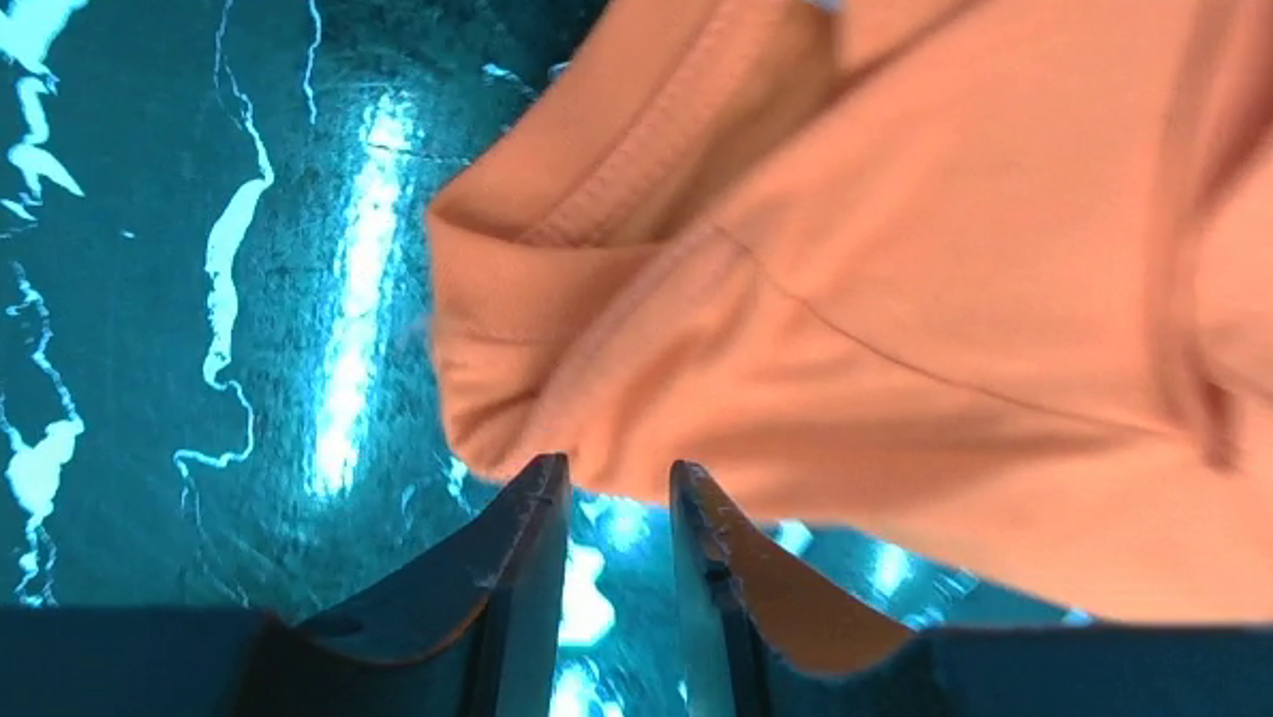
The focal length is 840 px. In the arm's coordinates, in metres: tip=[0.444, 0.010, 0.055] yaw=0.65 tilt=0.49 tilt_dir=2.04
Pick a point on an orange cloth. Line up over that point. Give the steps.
Orange cloth: at (940, 257)
Spot straight below the gripper: (605, 408)
Error right in the image ~ 0.071 m
Error up in the image ~ 0.032 m
Image right, in the arm's axes = (cos(yaw), sin(yaw)) = (cos(0.65), sin(0.65)) = (0.796, 0.605)
Image up, in the arm's axes = (-sin(yaw), cos(yaw)) = (-0.605, 0.796)
Move = error right * image right + error up * image up = 0.071 * (0.796, 0.605) + 0.032 * (-0.605, 0.796) = (0.037, 0.068) m
Goal = tip + move = (0.444, 0.010) + (0.037, 0.068) = (0.481, 0.078) m
Distance to move = sqrt(0.037**2 + 0.068**2) = 0.077 m
Lined up already (within 0.02 m)? 0.077 >= 0.02, so no
